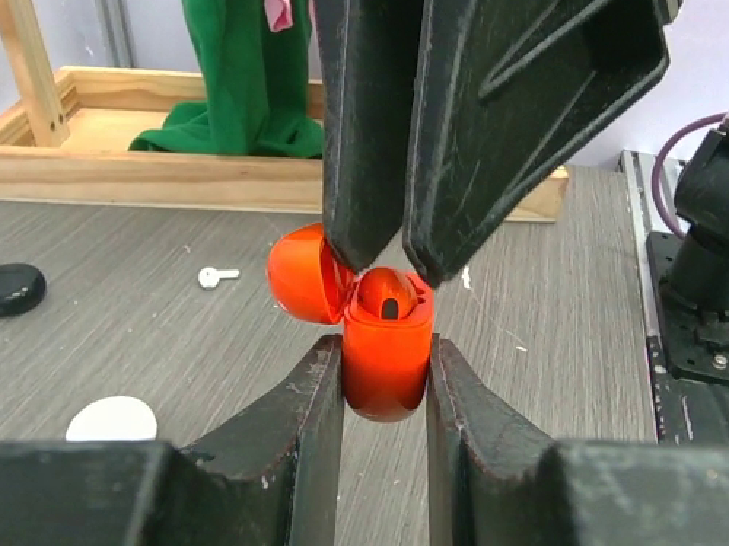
Prompt: How far is the red earbud at x=388, y=296 from me, looking through this camera?
Response: About 4.9 inches from the camera.

Prompt: Please estimate how far the white earbud at x=219, y=275 lies from the spot at pixel x=707, y=358.
Response: Looks like 15.3 inches.

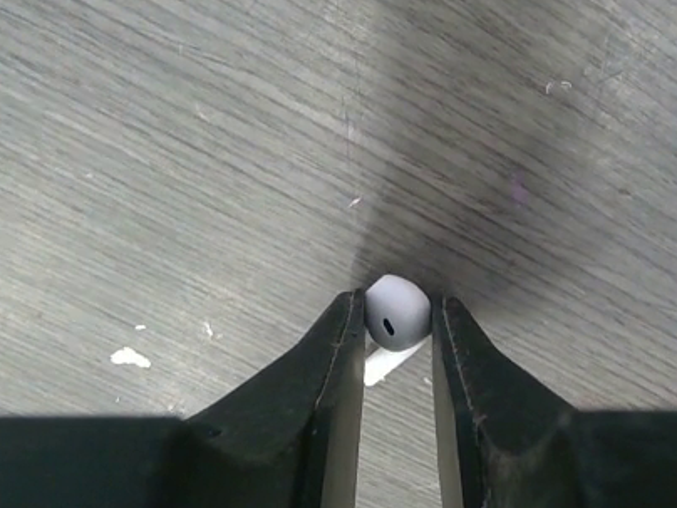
Prompt: How far is the white earbud at x=396, y=307 from me, looking through this camera?
Response: About 5.6 inches from the camera.

Prompt: Please estimate how far the spot at pixel x=279, y=104 lies from the spot at pixel x=594, y=116.
Response: Looks like 2.4 inches.

